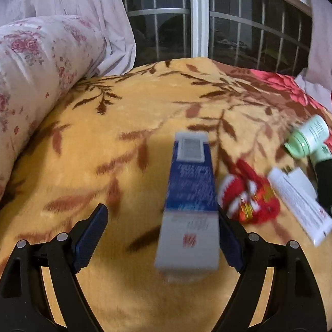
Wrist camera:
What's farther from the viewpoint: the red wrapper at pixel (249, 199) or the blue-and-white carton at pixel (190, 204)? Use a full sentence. Between the red wrapper at pixel (249, 199) and the blue-and-white carton at pixel (190, 204), the greater distance from the camera belongs to the red wrapper.
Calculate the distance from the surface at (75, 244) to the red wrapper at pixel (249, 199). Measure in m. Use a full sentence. The distance of the surface at (75, 244) from the red wrapper at pixel (249, 199) is about 0.13 meters.
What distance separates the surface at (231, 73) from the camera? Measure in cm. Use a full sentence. In camera coordinates, the surface at (231, 73) has a depth of 40 centimeters.
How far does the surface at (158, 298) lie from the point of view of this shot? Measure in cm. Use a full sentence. The camera sees the surface at (158, 298) at a depth of 8 centimeters.
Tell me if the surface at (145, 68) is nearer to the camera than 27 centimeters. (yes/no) no
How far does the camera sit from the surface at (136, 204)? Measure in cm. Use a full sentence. The estimated depth of the surface at (136, 204) from the camera is 15 centimeters.
